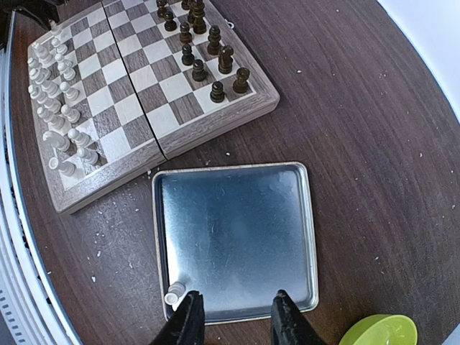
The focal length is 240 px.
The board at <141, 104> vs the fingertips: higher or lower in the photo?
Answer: higher
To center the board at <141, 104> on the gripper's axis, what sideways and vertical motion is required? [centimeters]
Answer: left by 10.5, up by 5.4
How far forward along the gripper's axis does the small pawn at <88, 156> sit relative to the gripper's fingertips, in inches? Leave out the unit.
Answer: 5.7
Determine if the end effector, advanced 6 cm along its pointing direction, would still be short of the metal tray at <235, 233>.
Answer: yes
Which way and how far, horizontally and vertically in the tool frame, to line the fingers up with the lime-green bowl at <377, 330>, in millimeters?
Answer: right by 182, down by 191
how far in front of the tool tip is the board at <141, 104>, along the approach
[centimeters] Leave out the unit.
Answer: 19.7
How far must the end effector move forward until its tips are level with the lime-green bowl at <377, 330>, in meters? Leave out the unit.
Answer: 0.065
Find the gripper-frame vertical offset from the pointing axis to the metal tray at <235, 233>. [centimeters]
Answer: down by 7.7
